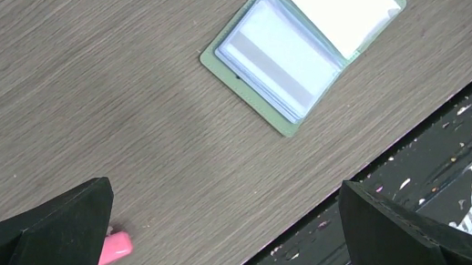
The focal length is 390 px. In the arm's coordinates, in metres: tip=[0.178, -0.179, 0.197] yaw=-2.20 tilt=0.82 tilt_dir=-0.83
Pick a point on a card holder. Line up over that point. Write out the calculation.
Card holder: pixel (275, 57)
Where the gripper would land: (179, 143)
Offset right in the picture ≈ 0.077 m
Offset up in the picture ≈ 0.072 m
Picture right, in the arm's axes = (cos(yaw), sin(yaw)) = (cos(-2.20), sin(-2.20)) = (-0.589, -0.808)
Picture up, in the arm's axes = (-sin(yaw), cos(yaw)) = (0.808, -0.589)
Move = offset right × picture right + offset up × picture up = 0.077 × (-0.589, -0.808) + 0.072 × (0.808, -0.589) = (0.013, -0.105) m
Goal = tip + move = (0.178, -0.179) + (0.013, -0.105) = (0.191, -0.284) m
Length of the move = √(0.013² + (-0.105)²) = 0.106 m
Already lined up (within 0.02 m)? 0.106 ≥ 0.02, so no
